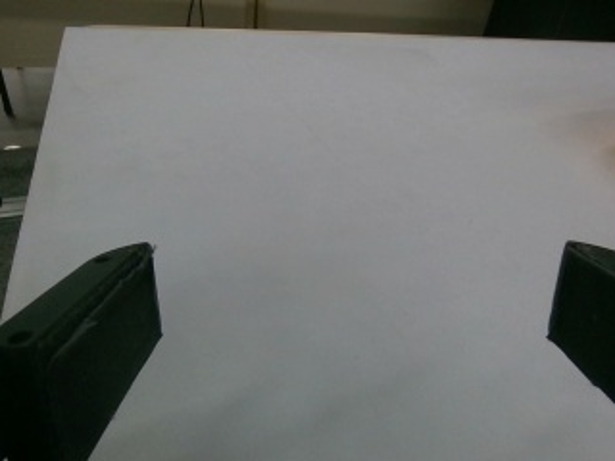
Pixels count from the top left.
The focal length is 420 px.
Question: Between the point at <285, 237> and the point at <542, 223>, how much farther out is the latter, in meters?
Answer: 0.033 meters

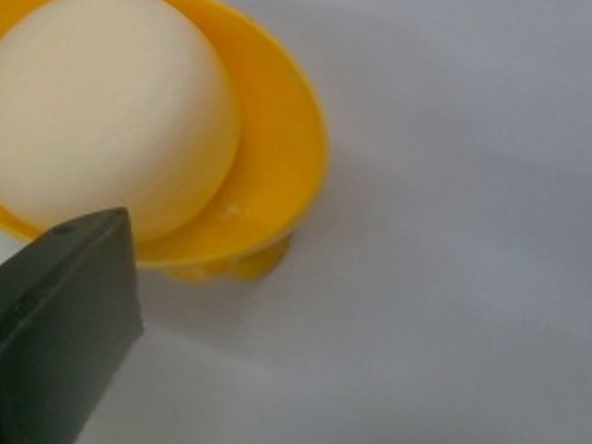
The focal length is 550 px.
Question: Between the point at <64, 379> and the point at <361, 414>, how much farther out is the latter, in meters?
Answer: 0.085 meters

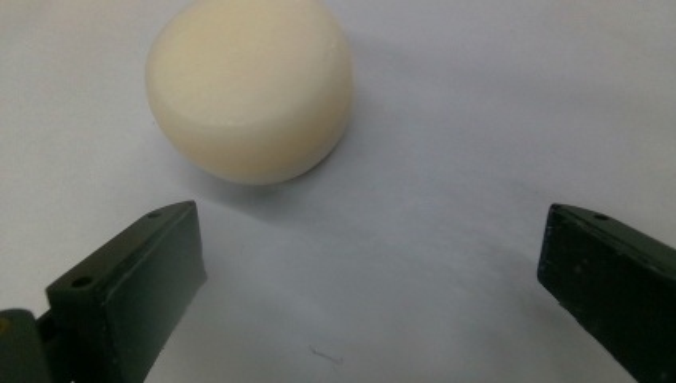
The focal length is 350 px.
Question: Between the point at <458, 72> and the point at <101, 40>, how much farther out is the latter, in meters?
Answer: 0.022 meters

